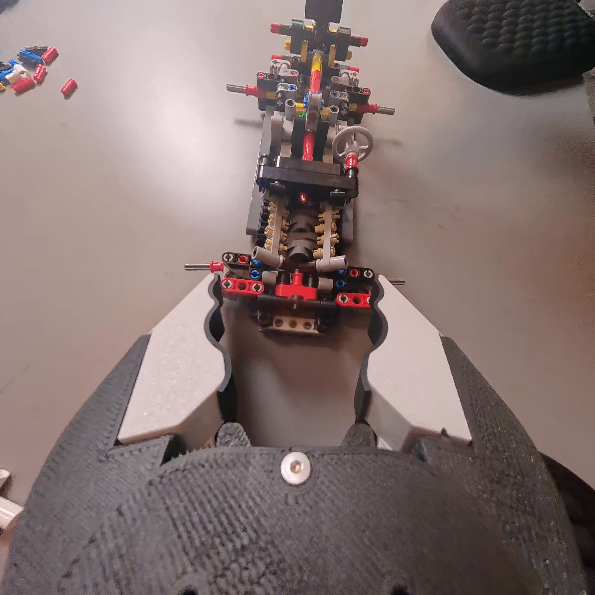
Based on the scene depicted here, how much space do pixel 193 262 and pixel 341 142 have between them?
118mm

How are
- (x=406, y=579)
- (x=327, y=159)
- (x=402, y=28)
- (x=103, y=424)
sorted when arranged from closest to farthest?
(x=406, y=579) → (x=103, y=424) → (x=327, y=159) → (x=402, y=28)

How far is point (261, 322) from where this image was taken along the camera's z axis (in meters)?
0.139

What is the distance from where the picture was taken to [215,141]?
0.199m

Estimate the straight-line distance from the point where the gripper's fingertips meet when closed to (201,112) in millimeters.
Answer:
169

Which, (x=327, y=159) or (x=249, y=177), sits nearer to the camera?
(x=327, y=159)

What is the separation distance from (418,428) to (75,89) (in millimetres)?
323

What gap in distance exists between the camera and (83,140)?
188 mm

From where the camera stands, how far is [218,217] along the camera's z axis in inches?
7.01

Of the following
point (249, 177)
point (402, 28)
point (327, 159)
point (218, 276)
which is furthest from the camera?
point (402, 28)

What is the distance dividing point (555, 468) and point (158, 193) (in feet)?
0.961

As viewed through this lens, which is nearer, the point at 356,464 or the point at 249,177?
the point at 356,464

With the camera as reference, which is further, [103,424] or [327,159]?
[327,159]

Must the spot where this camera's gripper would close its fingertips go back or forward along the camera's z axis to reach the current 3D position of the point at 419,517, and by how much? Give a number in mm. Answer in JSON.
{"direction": "back", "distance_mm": 109}

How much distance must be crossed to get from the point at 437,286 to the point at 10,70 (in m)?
0.367

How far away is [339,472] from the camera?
50mm

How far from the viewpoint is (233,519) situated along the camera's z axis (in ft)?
0.142

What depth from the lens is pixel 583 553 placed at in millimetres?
116

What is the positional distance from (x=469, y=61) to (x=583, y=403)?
31.1cm

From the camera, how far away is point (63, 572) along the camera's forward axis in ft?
0.132

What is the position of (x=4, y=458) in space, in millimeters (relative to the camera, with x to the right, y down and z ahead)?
(-145, 80, 124)

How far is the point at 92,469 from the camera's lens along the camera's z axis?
53mm

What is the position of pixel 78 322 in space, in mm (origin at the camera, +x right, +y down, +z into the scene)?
(-129, 15, 147)

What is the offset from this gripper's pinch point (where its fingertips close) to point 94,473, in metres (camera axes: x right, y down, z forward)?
(-0.043, 0.051, -0.100)

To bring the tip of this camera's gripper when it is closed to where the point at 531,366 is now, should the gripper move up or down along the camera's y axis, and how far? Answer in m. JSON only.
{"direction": "down", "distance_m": 0.059}

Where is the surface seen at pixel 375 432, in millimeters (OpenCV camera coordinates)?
(22, 39, 71)

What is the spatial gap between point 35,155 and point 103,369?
0.553ft
